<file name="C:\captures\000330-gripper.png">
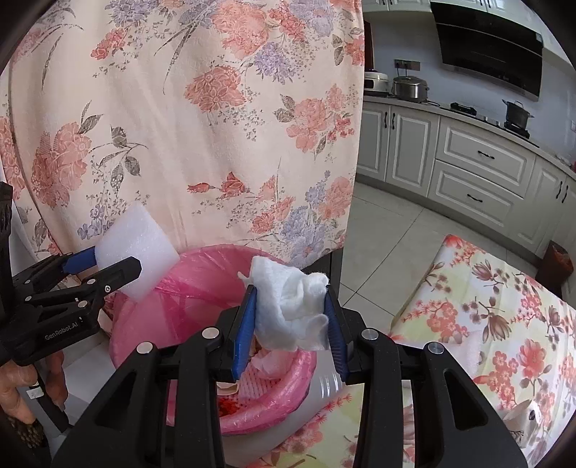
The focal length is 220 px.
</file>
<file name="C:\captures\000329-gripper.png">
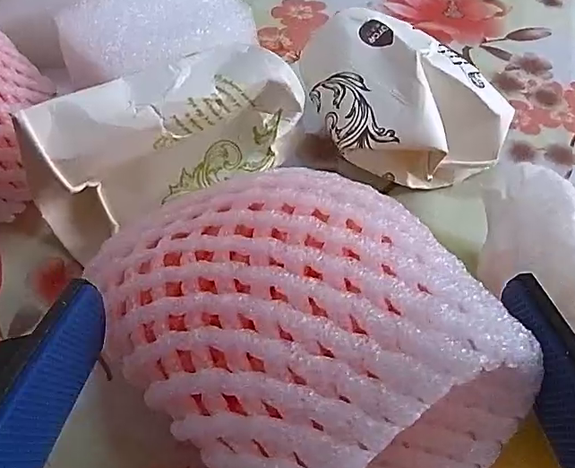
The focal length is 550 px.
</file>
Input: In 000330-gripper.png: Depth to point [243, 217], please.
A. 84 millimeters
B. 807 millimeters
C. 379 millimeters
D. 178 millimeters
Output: C. 379 millimeters
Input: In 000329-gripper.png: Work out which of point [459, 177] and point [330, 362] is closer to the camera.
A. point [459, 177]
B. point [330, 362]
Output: B. point [330, 362]
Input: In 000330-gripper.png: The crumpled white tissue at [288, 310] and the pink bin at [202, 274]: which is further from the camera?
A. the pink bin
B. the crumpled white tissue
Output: A. the pink bin
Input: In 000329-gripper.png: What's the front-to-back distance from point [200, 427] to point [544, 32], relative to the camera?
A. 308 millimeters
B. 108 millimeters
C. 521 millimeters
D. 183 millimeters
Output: D. 183 millimeters
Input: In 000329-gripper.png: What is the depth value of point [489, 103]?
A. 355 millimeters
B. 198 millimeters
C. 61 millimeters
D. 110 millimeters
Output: B. 198 millimeters
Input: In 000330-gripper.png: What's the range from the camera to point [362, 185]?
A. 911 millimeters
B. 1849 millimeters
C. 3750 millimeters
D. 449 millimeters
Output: B. 1849 millimeters
